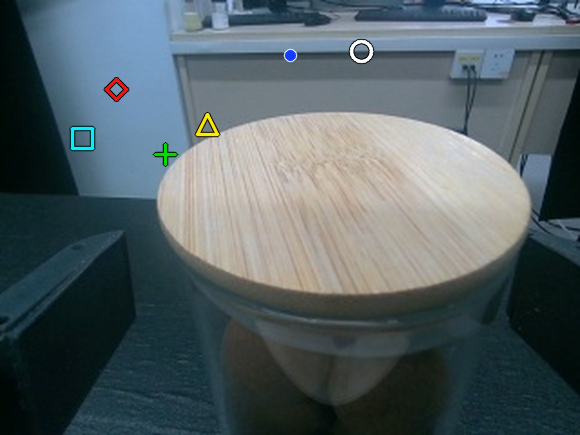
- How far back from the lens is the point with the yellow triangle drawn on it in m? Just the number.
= 1.50
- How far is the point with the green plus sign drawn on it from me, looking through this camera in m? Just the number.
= 1.58
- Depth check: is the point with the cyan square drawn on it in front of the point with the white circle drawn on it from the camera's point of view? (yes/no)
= No
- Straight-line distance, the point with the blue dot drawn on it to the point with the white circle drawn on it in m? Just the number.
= 0.23
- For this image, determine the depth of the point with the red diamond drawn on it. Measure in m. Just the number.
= 1.46
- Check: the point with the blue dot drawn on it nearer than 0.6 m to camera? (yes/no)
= No
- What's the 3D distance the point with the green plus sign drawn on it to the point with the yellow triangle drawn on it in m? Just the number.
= 0.23
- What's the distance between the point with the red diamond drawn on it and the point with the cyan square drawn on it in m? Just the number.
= 0.28
